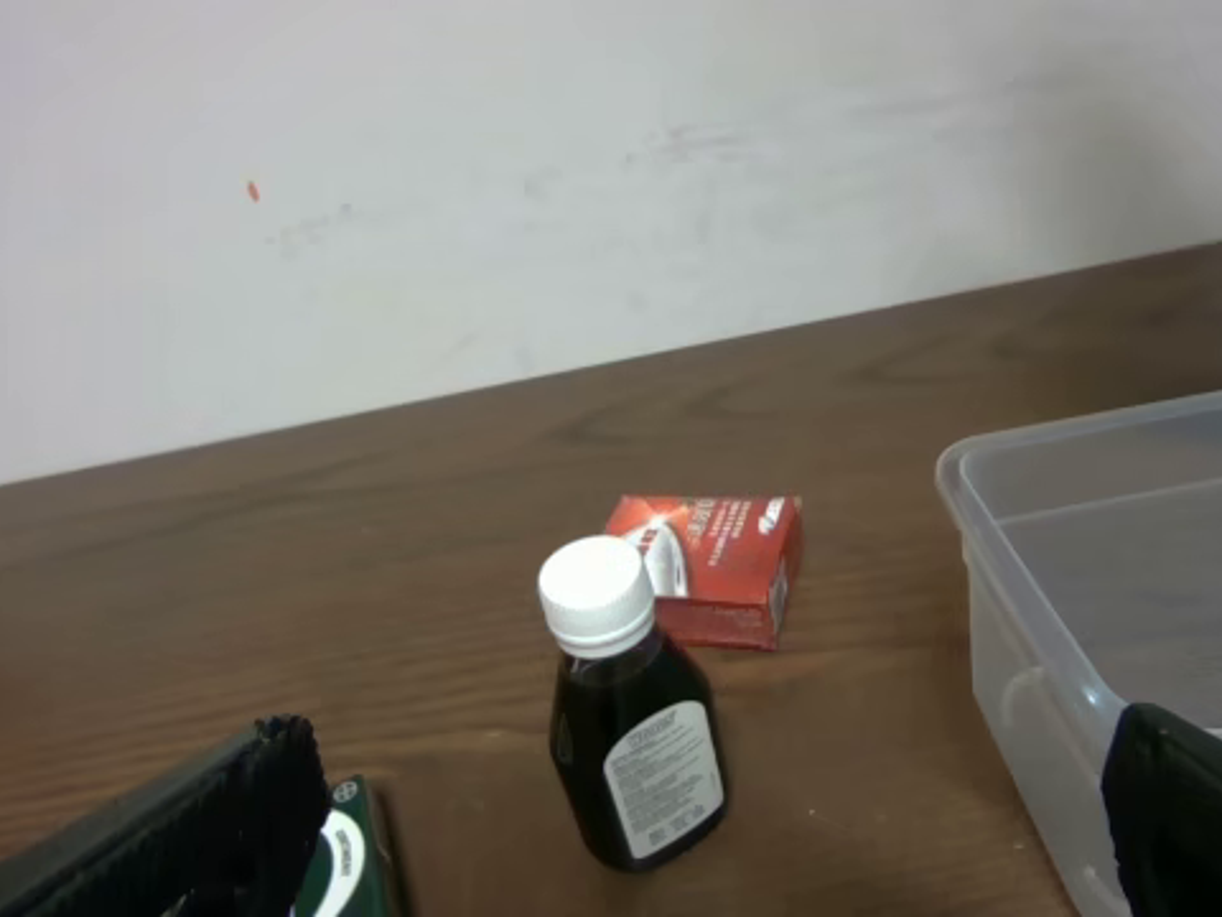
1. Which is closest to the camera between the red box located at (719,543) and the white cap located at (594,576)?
white cap
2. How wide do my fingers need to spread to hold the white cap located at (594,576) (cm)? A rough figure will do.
3
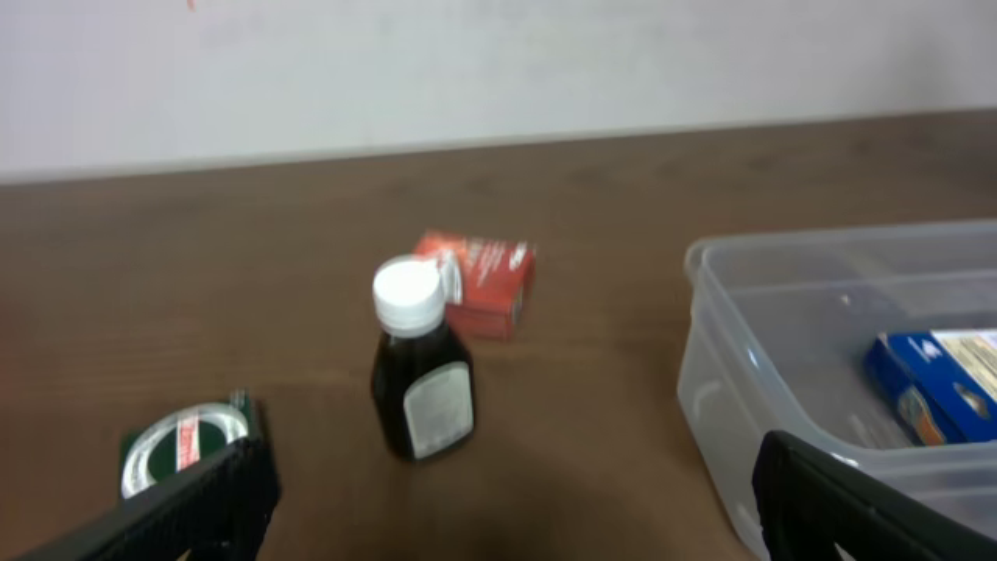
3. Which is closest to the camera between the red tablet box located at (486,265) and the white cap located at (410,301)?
white cap
